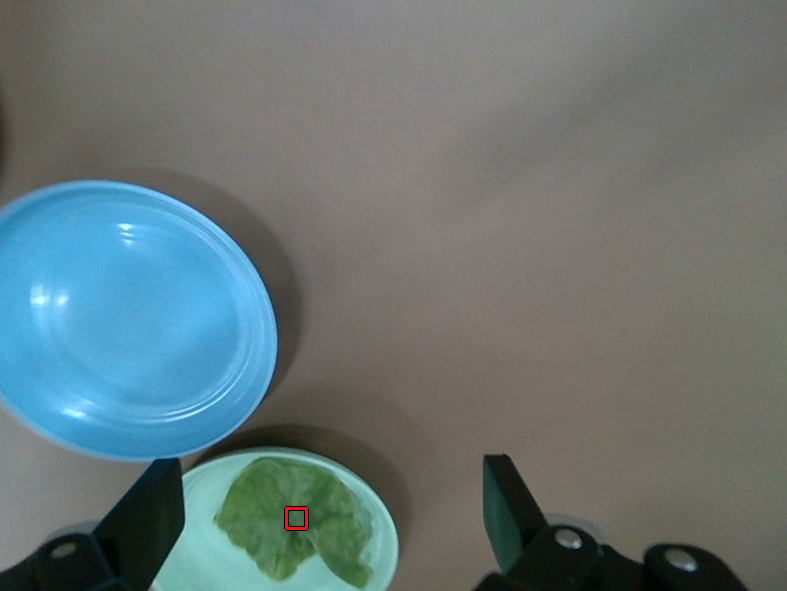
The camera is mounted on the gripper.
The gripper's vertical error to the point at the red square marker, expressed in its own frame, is 15 centimeters down.
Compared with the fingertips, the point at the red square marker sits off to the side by 4 centimeters left.
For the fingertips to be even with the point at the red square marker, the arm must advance 21 centimeters.
